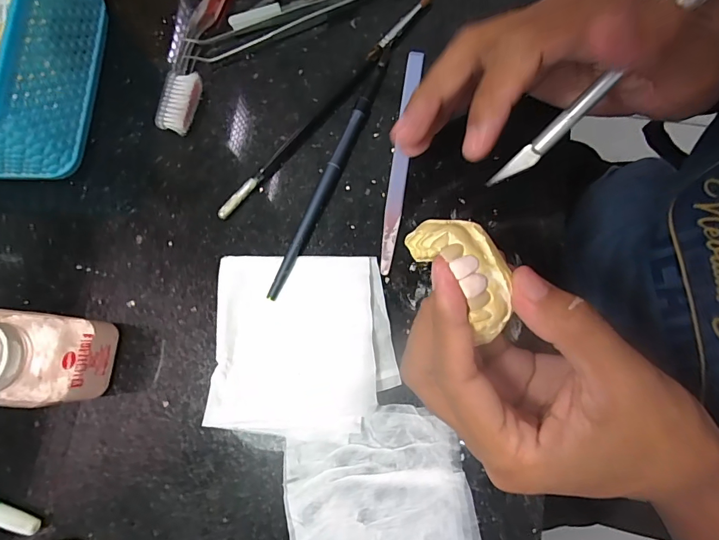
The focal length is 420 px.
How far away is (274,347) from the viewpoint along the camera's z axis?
0.221m

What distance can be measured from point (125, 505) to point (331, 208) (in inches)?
7.53

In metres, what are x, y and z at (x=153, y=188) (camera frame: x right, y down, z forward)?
(-0.123, -0.049, 0.249)

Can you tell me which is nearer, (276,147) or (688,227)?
(276,147)

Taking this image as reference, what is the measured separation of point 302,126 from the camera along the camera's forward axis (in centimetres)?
25.3

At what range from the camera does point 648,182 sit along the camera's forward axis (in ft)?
1.249

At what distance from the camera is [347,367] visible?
0.217 metres

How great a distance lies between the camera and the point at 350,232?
23.8cm

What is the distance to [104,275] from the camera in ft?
0.788

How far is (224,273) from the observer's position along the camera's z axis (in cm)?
22.8

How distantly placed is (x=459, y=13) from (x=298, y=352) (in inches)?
9.20

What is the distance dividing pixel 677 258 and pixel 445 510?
0.810 feet

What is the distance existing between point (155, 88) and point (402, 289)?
198 mm

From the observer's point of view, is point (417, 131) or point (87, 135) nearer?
point (417, 131)

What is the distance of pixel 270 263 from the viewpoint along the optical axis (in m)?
0.233

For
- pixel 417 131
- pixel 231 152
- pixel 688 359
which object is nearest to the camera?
pixel 417 131

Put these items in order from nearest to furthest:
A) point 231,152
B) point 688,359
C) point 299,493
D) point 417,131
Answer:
point 417,131 < point 299,493 < point 231,152 < point 688,359

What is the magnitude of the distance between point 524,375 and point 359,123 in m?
0.163

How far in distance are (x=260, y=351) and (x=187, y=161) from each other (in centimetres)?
12.3

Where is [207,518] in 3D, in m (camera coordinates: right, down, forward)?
(-0.078, 0.127, 0.212)

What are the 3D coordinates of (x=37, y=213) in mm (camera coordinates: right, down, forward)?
(-192, -34, 248)

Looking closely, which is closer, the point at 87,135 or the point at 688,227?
the point at 87,135

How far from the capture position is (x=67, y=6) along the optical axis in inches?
9.24
